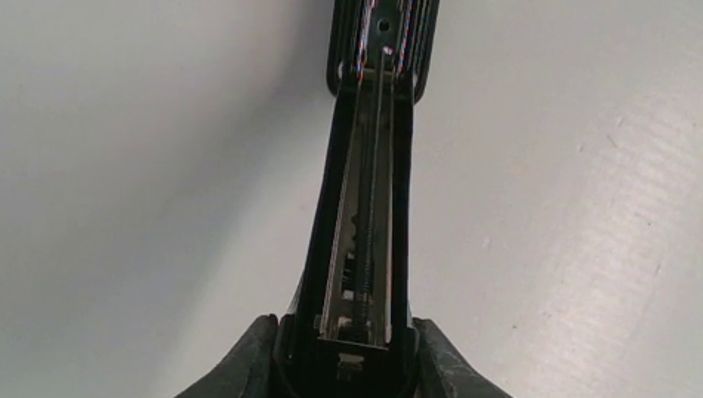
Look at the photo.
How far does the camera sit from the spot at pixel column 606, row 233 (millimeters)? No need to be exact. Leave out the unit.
255

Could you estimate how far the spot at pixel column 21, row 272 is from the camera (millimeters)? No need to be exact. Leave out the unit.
235

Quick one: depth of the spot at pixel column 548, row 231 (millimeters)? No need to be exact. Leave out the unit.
253

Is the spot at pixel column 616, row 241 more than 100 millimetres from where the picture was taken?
yes

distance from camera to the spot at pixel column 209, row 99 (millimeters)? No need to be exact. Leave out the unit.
245

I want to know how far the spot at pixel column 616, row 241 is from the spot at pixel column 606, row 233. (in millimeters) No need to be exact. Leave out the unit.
6

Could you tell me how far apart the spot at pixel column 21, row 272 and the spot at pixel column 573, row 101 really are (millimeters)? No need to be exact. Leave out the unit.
221

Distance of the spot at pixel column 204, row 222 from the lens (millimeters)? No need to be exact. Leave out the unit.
242

